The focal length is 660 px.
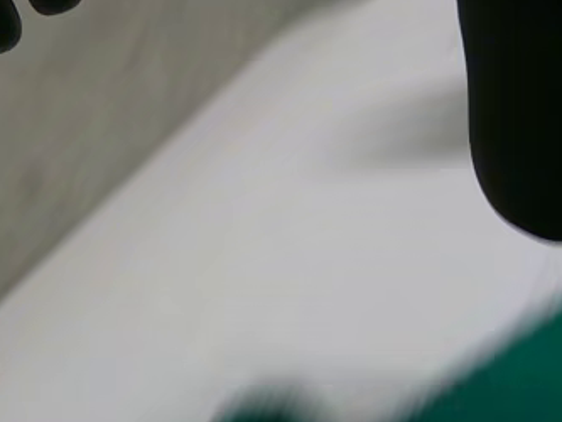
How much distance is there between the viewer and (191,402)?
327 millimetres

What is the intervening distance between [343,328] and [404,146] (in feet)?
0.504

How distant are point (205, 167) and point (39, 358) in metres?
0.229

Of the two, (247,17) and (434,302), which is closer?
(434,302)

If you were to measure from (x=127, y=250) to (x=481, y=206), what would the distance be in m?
0.322

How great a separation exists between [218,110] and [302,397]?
52.4cm

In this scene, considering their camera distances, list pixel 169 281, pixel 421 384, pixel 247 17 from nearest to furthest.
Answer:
pixel 421 384 < pixel 169 281 < pixel 247 17

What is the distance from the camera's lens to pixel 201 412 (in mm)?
317

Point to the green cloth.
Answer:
[561,412]

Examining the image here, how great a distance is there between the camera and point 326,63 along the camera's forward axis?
668 millimetres

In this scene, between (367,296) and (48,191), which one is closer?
(367,296)

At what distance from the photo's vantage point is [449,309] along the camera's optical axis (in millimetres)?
283

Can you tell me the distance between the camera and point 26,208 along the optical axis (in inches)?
26.59

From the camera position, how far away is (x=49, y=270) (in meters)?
0.640

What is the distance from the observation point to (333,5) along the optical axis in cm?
100.6

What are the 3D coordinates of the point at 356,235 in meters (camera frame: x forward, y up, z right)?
(0.368, -0.013, 0.040)

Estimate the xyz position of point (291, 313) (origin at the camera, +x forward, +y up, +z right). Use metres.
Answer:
(0.342, -0.051, 0.004)

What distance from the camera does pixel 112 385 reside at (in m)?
0.382
